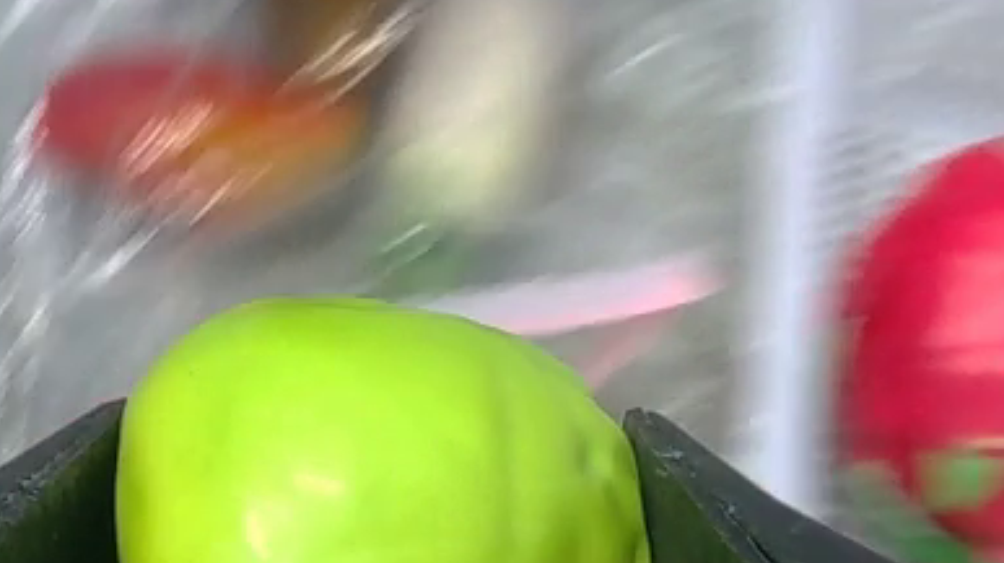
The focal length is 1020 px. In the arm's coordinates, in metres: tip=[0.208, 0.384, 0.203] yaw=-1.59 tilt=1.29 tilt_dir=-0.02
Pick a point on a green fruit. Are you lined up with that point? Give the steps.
Green fruit: pixel (387, 559)
Where the gripper would land if it went straight down: (380, 435)
Gap right in the image: about 0.002 m
Gap up in the image: about -0.024 m
Image right, in the arm's axes = (cos(yaw), sin(yaw)) = (cos(-1.59), sin(-1.59)) = (-0.019, -1.000)
Image up, in the arm's axes = (-sin(yaw), cos(yaw)) = (1.000, -0.019)
Move = gap right * image right + gap up * image up = 0.002 * (-0.019, -1.000) + (-0.024) * (1.000, -0.019) = (-0.024, -0.002) m
New position = tip + move = (0.208, 0.384) + (-0.024, -0.002) = (0.184, 0.382) m
Length of the move = sqrt((-0.024)^2 + (-0.002)^2) = 0.024 m
Lined up (within 0.02 m)? 0.024 >= 0.02, so no
